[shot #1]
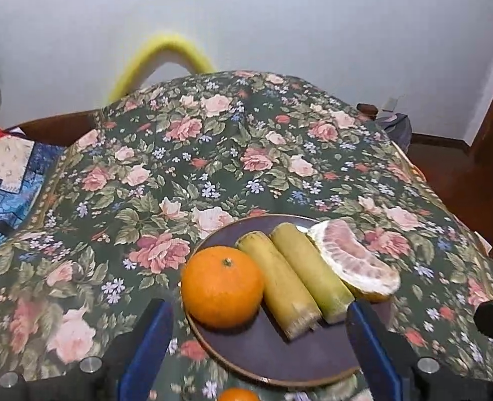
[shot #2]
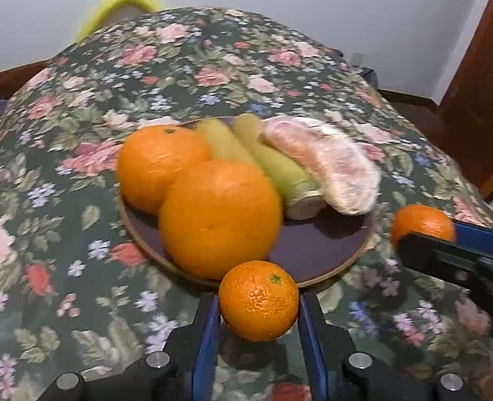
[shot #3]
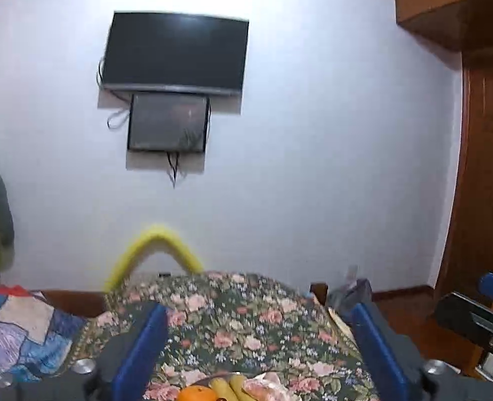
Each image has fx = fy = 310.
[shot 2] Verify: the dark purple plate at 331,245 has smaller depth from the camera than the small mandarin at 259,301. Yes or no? no
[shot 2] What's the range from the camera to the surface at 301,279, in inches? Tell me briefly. Depth: 6.6 inches.
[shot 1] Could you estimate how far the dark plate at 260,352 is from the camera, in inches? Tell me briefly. The depth is 8.7 inches.
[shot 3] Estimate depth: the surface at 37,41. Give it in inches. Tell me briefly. Roughly 49.1 inches.
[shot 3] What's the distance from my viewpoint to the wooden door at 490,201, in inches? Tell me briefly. It's about 64.3 inches away.
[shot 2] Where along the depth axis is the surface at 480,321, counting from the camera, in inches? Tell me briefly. The camera is 6.9 inches from the surface at 480,321.
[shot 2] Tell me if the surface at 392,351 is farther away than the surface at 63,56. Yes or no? no
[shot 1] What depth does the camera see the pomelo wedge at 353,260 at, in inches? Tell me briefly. Looks like 11.0 inches.
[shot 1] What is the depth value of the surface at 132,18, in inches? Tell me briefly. About 42.9 inches from the camera.
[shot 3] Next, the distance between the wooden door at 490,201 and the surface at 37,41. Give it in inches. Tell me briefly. It comes to 118.6 inches.
